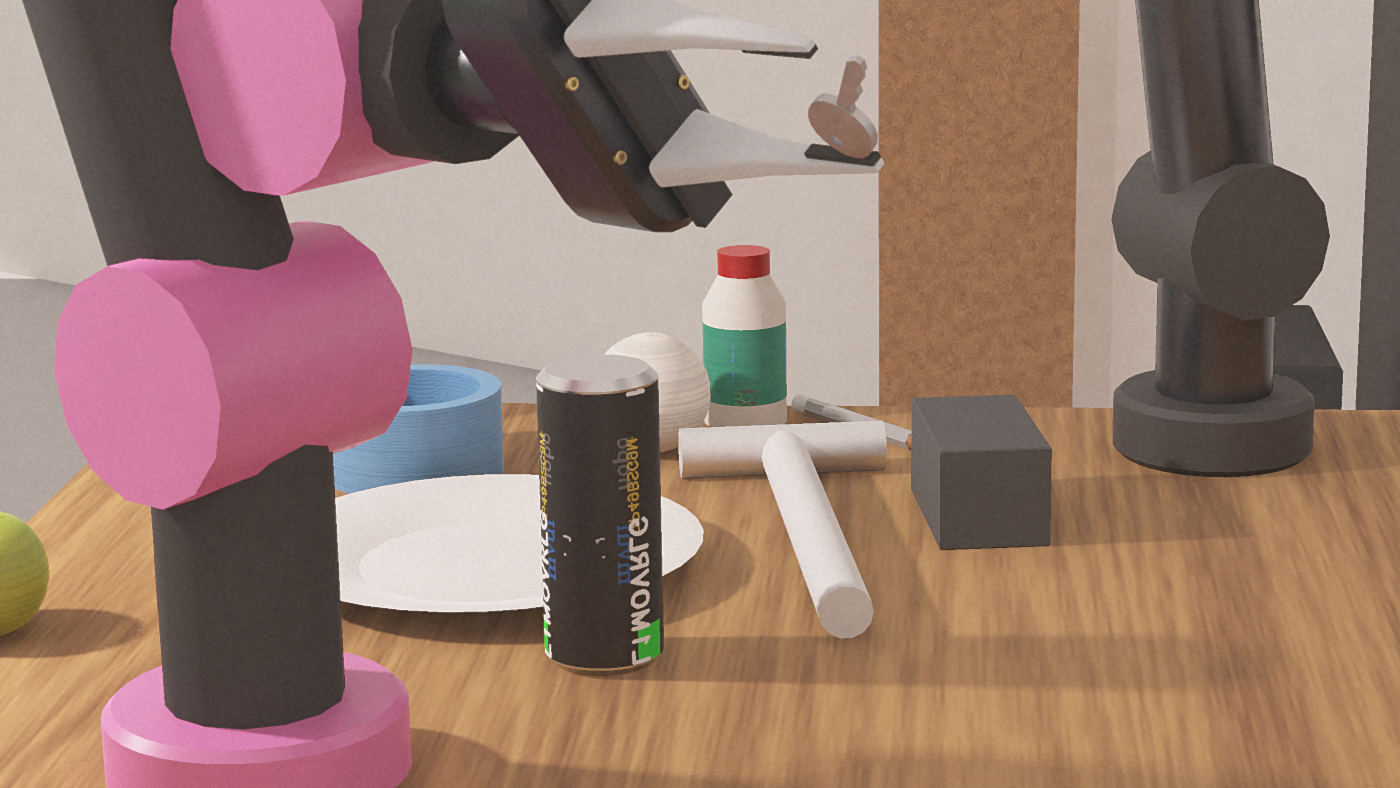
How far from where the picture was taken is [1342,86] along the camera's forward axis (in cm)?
430.3

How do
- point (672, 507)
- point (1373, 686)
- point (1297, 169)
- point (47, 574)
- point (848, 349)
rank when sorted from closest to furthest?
point (1373, 686), point (47, 574), point (672, 507), point (1297, 169), point (848, 349)

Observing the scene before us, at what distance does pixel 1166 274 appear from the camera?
5.010 ft

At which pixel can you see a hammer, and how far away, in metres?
(801, 497), 1.418 metres

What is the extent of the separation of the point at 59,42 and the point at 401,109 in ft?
0.491

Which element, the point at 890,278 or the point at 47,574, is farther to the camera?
the point at 890,278

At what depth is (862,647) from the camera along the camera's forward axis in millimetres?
1282

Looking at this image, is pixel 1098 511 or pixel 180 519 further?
pixel 1098 511

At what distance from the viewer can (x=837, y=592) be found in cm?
128.5

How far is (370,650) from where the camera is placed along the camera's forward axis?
128.9 centimetres

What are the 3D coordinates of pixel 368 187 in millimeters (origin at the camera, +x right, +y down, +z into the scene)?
(-647, -403, 5578)

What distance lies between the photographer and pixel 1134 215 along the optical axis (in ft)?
5.065

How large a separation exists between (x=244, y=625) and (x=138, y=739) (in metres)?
0.061

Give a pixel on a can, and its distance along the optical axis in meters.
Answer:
[600,513], 1.229 meters

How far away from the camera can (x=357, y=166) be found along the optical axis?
1.051 meters

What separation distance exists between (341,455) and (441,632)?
23.4 centimetres

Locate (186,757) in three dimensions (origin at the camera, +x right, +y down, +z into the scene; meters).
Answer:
(-0.195, 0.138, 1.086)

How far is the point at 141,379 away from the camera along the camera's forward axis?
1.063 metres

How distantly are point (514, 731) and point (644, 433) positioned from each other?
0.140m
